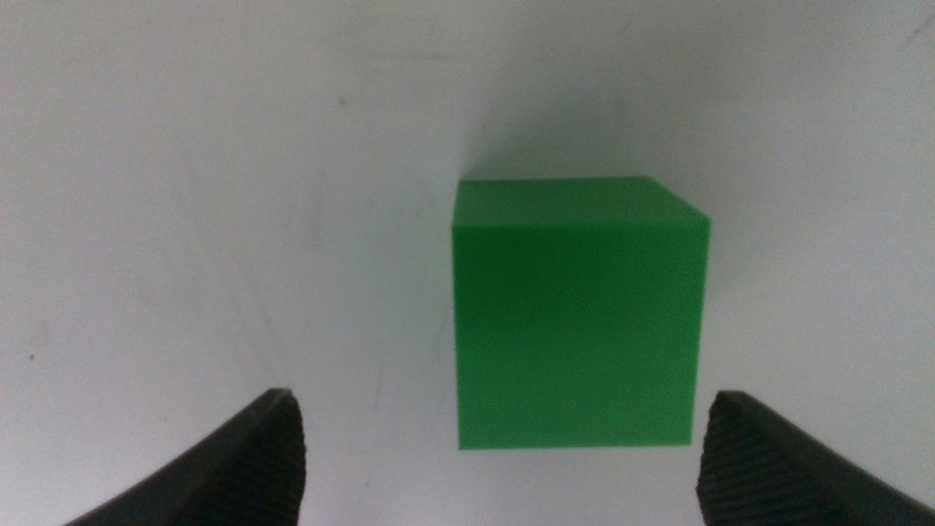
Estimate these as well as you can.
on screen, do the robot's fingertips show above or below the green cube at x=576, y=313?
Below
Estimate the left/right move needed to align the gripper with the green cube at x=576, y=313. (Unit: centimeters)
Right: 1.6 cm
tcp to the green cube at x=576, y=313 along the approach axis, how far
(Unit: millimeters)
~19 mm
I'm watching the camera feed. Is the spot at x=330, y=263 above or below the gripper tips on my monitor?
Above
